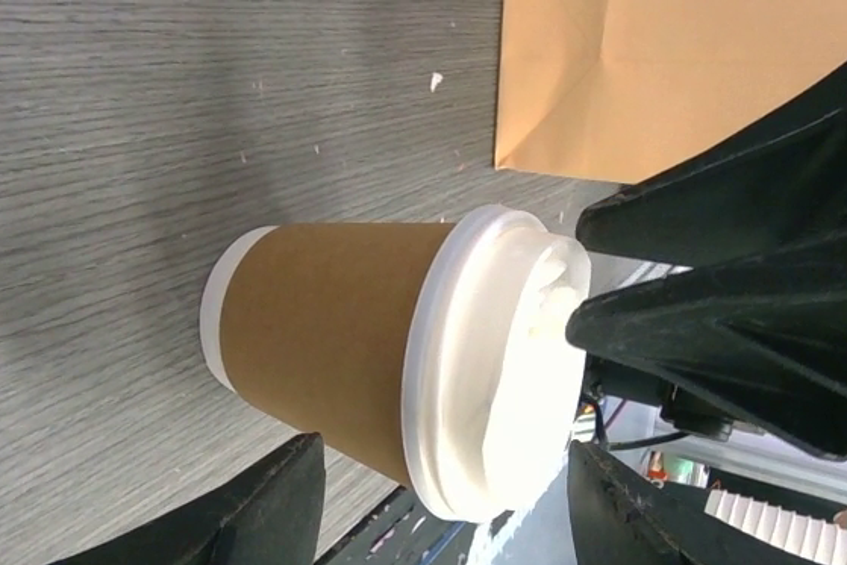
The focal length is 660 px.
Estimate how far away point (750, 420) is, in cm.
17.2
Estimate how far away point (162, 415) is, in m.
0.20
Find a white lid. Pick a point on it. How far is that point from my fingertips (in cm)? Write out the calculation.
Where the fingertips would meet: pixel (443, 446), depth ≈ 14.9 cm
White lid: pixel (493, 377), depth ≈ 15.4 cm
Ahead = object depth − fingertip depth = 15.4 − 14.9 = 0.5 cm
Right of the fingertips ≈ 1.2 cm
Down from the fingertips ≈ -1.5 cm
Distance = √(ahead² + right² + down²) = √(0.5² + 1.2² + (-1.5)²) = 2.0 cm
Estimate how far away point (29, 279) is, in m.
0.16
